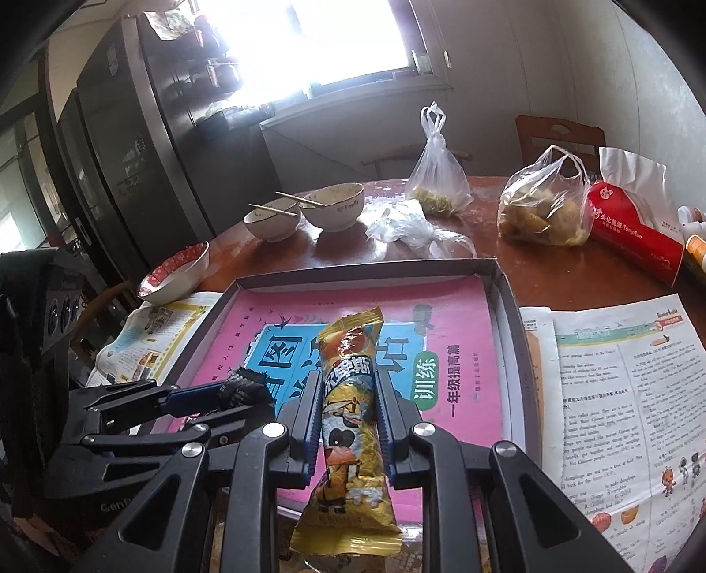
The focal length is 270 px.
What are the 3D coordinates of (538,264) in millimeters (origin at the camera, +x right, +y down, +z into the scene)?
(227, -54, 268)

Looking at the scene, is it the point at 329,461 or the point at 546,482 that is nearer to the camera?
the point at 546,482

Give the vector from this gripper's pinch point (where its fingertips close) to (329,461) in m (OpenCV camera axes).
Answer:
(-0.008, 0.018, -0.044)

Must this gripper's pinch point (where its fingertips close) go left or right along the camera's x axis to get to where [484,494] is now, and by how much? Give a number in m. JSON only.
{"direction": "right", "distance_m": 0.039}

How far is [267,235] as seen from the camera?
18.10 inches

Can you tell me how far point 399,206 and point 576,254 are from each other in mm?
253

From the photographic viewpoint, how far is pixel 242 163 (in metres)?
0.984

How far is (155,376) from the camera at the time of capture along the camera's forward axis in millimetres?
281

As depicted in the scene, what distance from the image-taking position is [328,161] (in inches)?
45.93

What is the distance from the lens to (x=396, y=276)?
0.270m

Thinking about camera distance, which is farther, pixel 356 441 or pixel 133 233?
pixel 133 233

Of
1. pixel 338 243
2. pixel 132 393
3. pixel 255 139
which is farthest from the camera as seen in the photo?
pixel 255 139

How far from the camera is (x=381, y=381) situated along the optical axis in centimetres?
10.8

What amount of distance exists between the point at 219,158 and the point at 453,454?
1.151 metres

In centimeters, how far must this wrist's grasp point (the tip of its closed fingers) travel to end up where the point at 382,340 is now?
10.5

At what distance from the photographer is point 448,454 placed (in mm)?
66

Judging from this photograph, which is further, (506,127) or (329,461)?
(506,127)

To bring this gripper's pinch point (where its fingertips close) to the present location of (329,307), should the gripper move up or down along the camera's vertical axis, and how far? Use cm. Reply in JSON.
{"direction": "up", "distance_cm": 3.7}

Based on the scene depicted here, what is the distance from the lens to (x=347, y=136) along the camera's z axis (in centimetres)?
106.6

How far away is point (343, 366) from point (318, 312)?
0.172 meters

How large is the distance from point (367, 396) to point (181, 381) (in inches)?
8.96

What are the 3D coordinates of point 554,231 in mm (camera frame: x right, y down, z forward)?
(263, -100, 266)

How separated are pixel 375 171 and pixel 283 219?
88.8 cm

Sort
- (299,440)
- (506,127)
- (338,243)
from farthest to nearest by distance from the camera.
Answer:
1. (506,127)
2. (338,243)
3. (299,440)

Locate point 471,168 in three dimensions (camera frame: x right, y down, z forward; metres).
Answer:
(0.537, -0.623, 1.001)

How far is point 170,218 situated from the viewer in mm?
784

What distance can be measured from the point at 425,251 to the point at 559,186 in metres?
0.216
